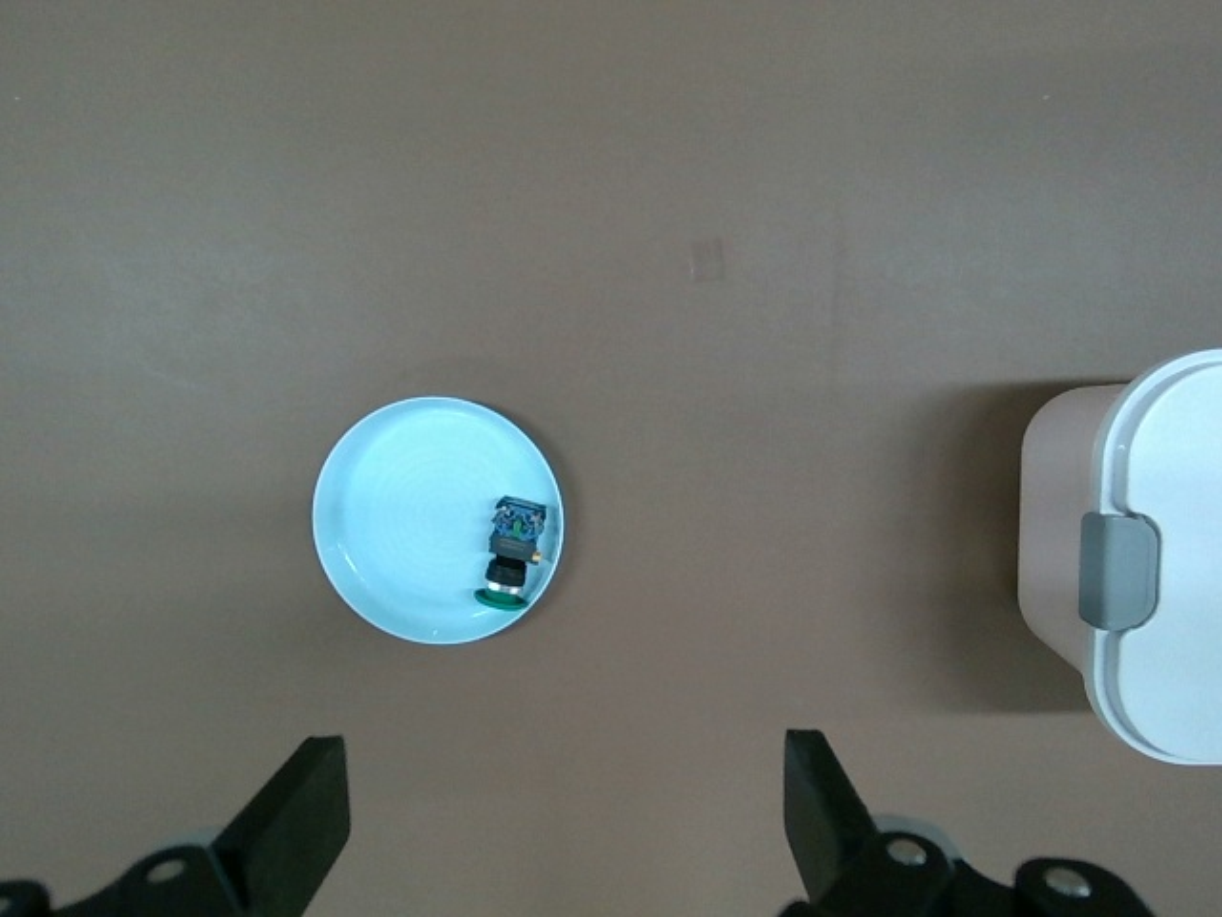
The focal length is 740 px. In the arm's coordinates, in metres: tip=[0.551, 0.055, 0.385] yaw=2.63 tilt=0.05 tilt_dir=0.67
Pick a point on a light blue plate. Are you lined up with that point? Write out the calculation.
Light blue plate: at (413, 482)
Spot straight below the gripper: (612, 481)
Gap right in the picture ≈ -0.149 m
Gap up in the picture ≈ 0.002 m
Picture right, in the arm's axes = (cos(yaw), sin(yaw)) = (cos(2.63), sin(2.63)) = (-0.872, 0.490)
Picture up, in the arm's axes = (-sin(yaw), cos(yaw)) = (-0.490, -0.872)
Move = gap right * picture right + gap up * picture up = -0.149 * (-0.872, 0.490) + 0.002 * (-0.490, -0.872) = (0.129, -0.075) m
New position = tip + move = (0.551, 0.055) + (0.129, -0.075) = (0.680, -0.020) m
Length of the move = sqrt(0.129^2 + (-0.075)^2) = 0.149 m
Lined up (within 0.02 m)? 0.149 >= 0.02, so no
